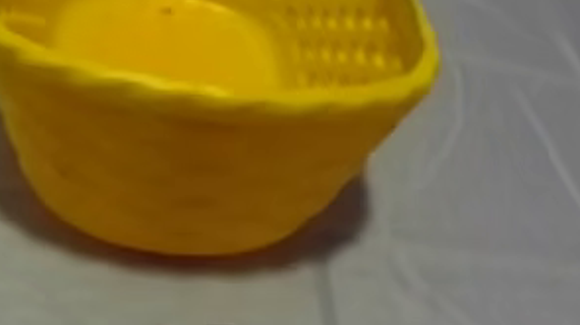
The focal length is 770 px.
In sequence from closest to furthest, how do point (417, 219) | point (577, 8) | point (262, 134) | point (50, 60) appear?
point (50, 60), point (262, 134), point (417, 219), point (577, 8)

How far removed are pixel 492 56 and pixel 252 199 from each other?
0.956ft

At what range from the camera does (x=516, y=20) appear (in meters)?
0.571

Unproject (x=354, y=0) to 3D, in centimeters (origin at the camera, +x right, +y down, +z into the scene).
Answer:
(3.3, -8.2, 38.2)

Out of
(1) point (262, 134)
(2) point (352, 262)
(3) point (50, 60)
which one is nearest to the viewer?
(3) point (50, 60)

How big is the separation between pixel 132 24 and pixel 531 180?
0.247 metres

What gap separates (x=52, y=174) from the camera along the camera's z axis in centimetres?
28.4

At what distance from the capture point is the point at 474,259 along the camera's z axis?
1.239 ft

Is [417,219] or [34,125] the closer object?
[34,125]

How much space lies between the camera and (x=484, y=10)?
56.6 cm

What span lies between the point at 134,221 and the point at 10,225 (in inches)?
2.32

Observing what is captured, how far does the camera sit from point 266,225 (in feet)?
1.012

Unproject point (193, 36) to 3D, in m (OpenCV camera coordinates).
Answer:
(-0.054, -0.072, 0.427)

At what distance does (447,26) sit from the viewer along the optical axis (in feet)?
1.737

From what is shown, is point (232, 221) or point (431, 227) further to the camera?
point (431, 227)

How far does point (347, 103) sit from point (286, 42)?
184 millimetres

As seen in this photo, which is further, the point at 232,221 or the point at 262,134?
the point at 232,221

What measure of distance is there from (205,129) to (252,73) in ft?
0.571

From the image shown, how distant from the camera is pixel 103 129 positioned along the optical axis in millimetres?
250

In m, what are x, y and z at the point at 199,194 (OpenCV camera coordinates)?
(-0.033, 0.012, 0.281)

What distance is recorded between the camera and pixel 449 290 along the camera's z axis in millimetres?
358

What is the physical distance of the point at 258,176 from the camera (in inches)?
10.85

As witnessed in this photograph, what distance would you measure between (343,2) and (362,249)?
12.8 cm
